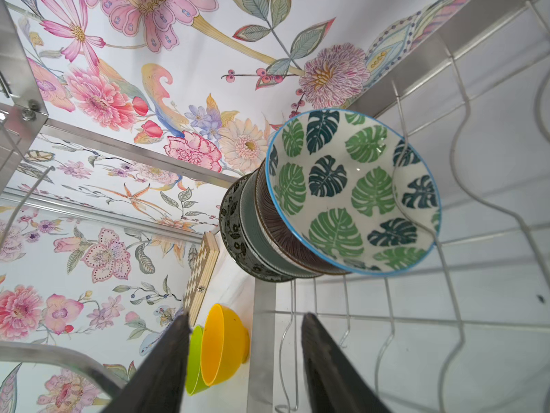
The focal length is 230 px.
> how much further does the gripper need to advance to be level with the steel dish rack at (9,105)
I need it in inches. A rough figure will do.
7
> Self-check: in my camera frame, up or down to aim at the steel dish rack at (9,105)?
up
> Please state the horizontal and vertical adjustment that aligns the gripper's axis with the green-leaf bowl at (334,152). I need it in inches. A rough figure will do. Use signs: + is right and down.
3, -1
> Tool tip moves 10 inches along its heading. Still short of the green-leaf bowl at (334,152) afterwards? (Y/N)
N
